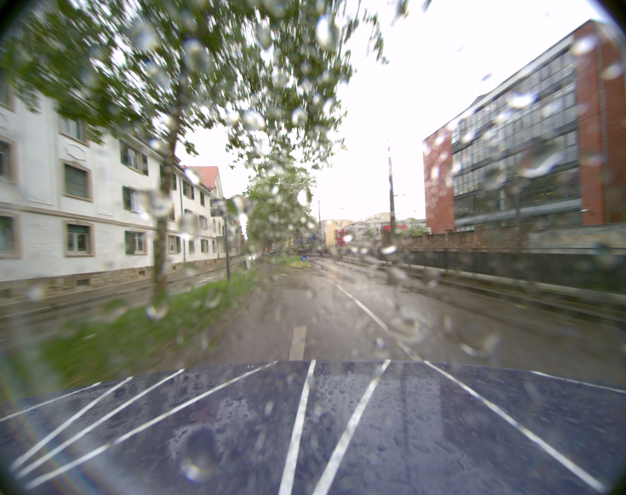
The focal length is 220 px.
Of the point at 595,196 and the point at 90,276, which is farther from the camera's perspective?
the point at 595,196

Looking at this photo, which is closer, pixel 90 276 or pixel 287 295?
pixel 287 295

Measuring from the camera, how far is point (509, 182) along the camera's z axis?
22.9 meters

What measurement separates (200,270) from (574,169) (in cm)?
3442

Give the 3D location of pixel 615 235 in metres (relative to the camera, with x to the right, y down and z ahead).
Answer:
(14.11, -0.70, 10.31)

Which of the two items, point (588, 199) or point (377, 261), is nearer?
point (377, 261)

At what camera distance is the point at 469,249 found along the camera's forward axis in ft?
63.1

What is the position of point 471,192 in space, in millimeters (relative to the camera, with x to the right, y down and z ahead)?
(19563, -7176, 27366)

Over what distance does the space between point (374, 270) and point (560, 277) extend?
10.0 metres

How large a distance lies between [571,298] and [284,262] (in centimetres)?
2014

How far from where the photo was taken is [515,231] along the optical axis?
15.2 metres

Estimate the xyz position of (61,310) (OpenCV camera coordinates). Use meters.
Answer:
(-9.30, 2.22, 8.11)

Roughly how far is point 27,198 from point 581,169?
34643 millimetres

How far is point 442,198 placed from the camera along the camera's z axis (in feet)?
105

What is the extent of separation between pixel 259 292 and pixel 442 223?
31.3 m

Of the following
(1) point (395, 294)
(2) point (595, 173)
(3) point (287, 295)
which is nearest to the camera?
(1) point (395, 294)

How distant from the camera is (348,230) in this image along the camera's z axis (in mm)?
64075

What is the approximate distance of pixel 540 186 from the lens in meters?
23.9

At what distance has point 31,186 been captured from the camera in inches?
369

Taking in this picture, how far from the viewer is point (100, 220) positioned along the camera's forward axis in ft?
40.7

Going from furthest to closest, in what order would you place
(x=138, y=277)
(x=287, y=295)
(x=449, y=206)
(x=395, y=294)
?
(x=449, y=206)
(x=138, y=277)
(x=287, y=295)
(x=395, y=294)

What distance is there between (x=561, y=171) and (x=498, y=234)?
9.29 meters

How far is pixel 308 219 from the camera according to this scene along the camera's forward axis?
66.7 m
